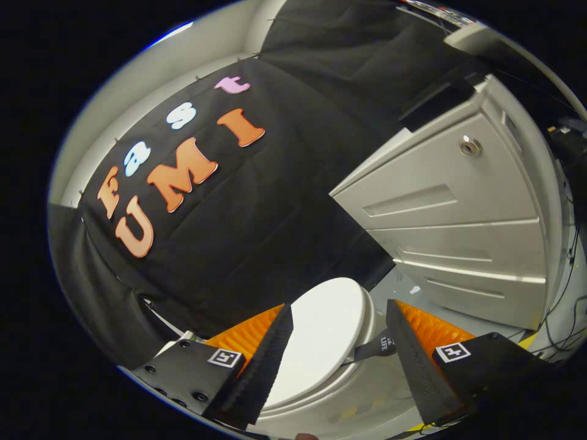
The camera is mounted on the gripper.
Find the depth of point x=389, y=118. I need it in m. around 0.699 metres
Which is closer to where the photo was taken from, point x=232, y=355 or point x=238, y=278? point x=232, y=355
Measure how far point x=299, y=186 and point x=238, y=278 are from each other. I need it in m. around 0.401 metres
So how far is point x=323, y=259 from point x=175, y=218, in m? around 0.536 metres
